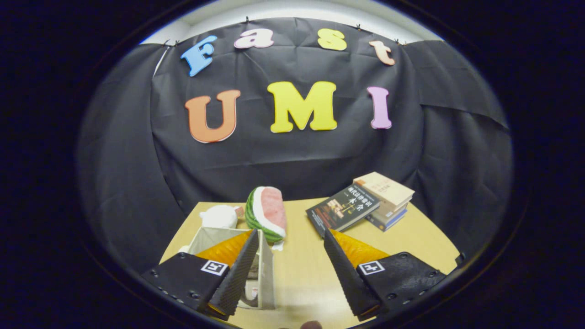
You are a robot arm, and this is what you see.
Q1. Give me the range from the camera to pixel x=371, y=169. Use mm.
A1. 854 mm

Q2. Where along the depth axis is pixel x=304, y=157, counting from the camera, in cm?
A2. 77.9 cm

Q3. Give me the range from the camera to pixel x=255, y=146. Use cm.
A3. 73.2 cm

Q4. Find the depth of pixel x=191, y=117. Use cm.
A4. 62.4 cm

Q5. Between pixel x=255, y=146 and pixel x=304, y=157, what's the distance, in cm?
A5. 26.4 cm

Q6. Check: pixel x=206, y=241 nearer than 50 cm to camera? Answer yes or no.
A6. yes

